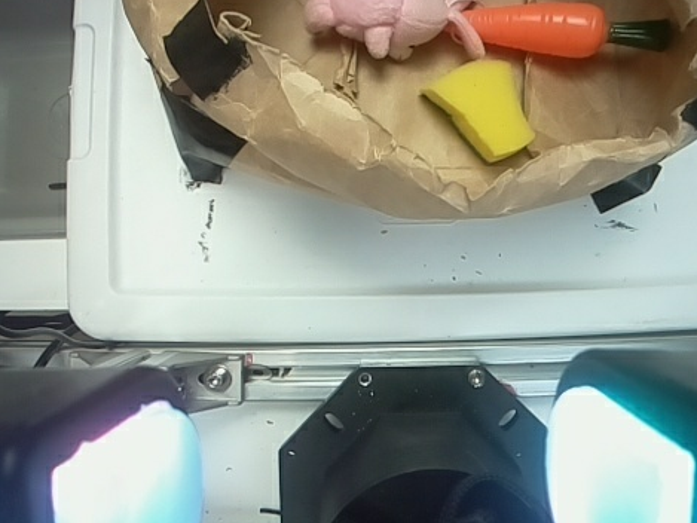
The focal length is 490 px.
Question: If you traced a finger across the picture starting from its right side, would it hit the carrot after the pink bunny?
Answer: no

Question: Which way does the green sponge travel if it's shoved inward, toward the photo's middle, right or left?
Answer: left

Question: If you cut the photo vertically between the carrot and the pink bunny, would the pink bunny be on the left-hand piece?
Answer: yes

